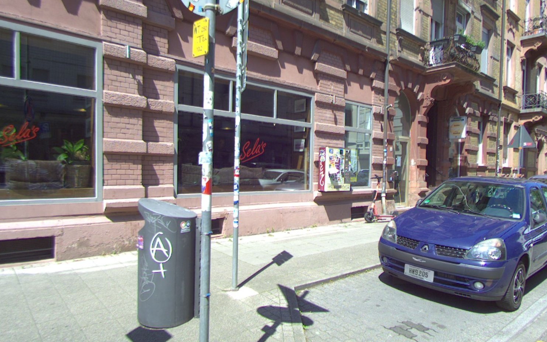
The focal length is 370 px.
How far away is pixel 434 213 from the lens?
4.70 m

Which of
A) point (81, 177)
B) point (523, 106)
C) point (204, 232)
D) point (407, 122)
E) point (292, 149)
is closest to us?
point (81, 177)

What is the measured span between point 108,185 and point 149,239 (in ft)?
3.53

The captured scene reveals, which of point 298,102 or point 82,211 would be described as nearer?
point 82,211

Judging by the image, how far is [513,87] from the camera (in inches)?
692

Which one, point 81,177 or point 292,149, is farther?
point 292,149

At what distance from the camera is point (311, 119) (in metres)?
8.71

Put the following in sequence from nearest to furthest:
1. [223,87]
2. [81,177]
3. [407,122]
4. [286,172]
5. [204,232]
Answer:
[223,87] → [81,177] → [204,232] → [286,172] → [407,122]

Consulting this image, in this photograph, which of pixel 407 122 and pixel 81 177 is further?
pixel 407 122

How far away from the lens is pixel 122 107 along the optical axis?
18.8 feet

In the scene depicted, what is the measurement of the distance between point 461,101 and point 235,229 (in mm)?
10714

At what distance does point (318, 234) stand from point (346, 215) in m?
1.93

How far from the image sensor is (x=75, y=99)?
5.88 meters

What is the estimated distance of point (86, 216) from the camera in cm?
538

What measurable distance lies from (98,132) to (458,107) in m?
13.1

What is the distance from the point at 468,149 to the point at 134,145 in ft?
42.6

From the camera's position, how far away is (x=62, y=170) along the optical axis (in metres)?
5.31

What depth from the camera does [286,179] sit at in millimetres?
8298

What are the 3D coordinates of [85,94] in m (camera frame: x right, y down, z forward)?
(-2.74, -1.07, 5.38)

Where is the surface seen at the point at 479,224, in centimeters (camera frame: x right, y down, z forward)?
(238, 60, 424)

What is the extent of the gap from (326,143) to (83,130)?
5494 mm

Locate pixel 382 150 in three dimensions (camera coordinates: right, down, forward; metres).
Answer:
(3.11, -0.55, 10.46)

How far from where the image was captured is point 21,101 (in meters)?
8.78
